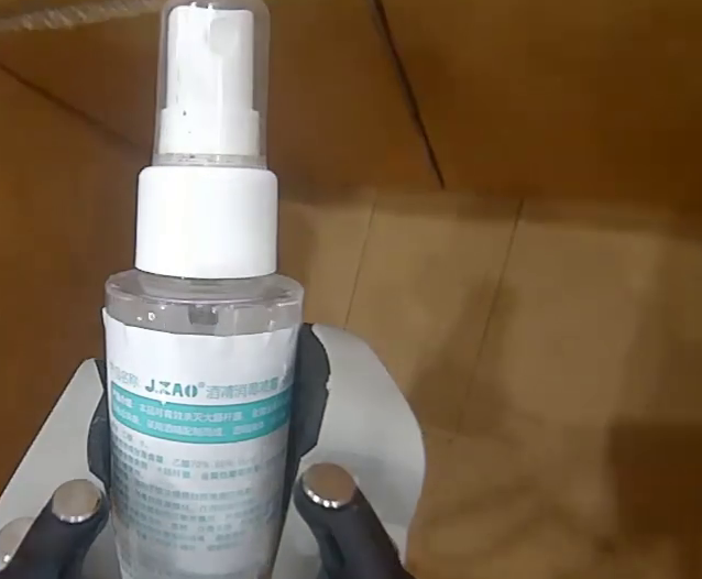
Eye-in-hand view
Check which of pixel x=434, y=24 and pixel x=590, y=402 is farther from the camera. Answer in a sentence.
Between pixel x=434, y=24 and pixel x=590, y=402, the more distant from the lens is pixel x=590, y=402.
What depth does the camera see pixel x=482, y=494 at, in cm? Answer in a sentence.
Measured from the camera, pixel x=482, y=494 is 24.3 cm away.
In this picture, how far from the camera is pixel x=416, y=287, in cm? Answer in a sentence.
Along the camera's viewing axis, pixel x=416, y=287 is 26.6 cm out.
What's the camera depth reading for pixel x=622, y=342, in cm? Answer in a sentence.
Pixel x=622, y=342 has a depth from the camera of 24.0 cm.
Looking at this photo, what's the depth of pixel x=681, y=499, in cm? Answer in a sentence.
The camera is separated from pixel x=681, y=499 by 22.3 cm.
